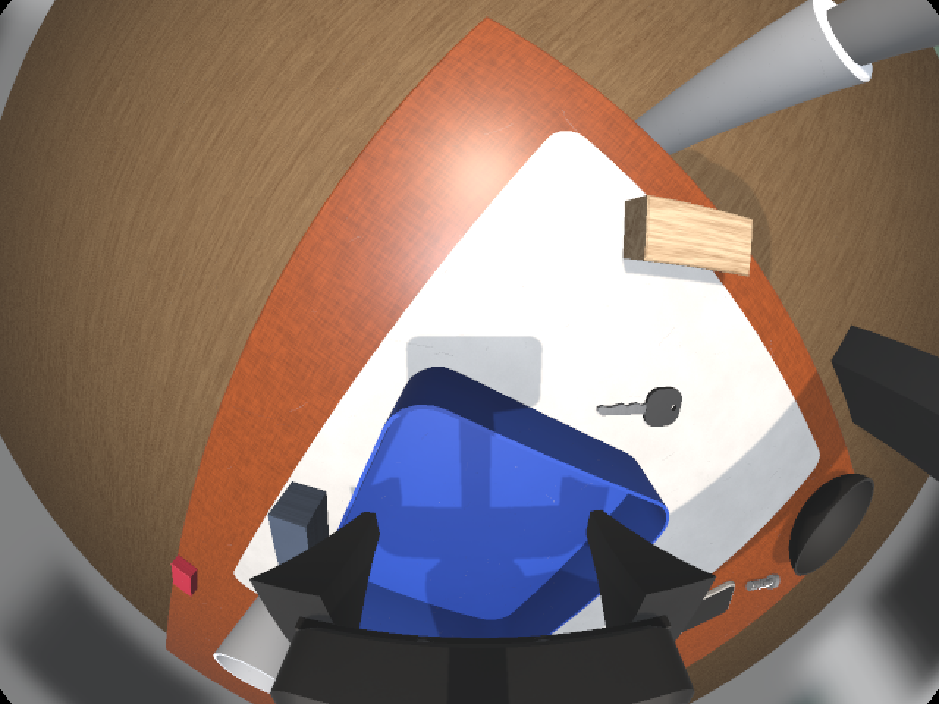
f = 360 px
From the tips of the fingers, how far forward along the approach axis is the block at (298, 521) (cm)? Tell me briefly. About 3.5 cm.
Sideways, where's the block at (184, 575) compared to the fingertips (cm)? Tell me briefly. About 34.1 cm left, I think.
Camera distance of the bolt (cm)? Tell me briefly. Roughly 25.4 cm.
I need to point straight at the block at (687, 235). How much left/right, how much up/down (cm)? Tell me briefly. Slide 10.0 cm right and 13.1 cm up.
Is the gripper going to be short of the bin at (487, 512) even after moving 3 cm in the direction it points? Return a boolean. True
